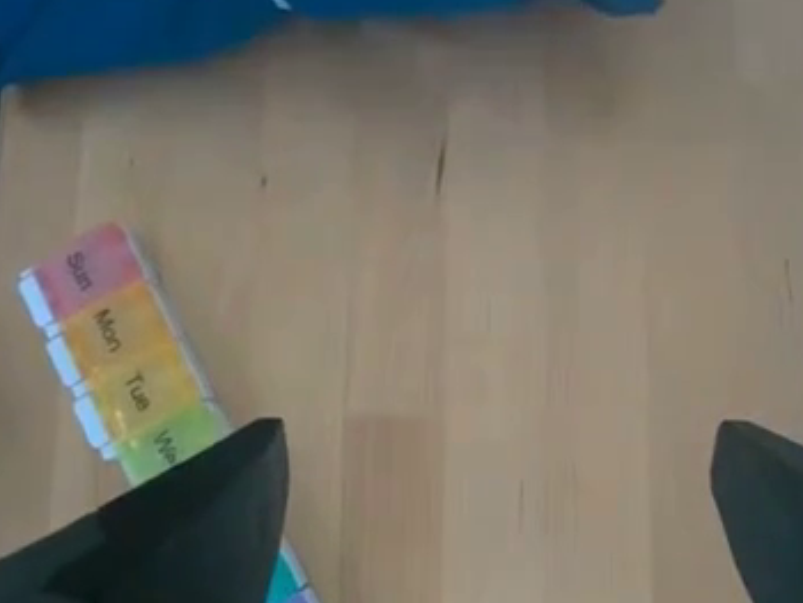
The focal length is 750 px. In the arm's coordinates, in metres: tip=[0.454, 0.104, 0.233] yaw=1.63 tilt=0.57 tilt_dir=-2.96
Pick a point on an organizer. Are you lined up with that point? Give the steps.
Organizer: at (136, 397)
Spot straight below the gripper: (497, 485)
Error right in the image: about -0.160 m
Error up in the image: about 0.038 m
Image right, in the arm's axes = (cos(yaw), sin(yaw)) = (cos(1.63), sin(1.63)) = (-0.059, 0.998)
Image up, in the arm's axes = (-sin(yaw), cos(yaw)) = (-0.998, -0.059)
Move = error right * image right + error up * image up = -0.160 * (-0.059, 0.998) + 0.038 * (-0.998, -0.059) = (-0.028, -0.162) m
Target = tip + move = (0.454, 0.104) + (-0.028, -0.162) = (0.426, -0.058) m
Distance to move = sqrt((-0.028)^2 + (-0.162)^2) = 0.164 m
Lined up (within 0.02 m)? 0.164 >= 0.02, so no
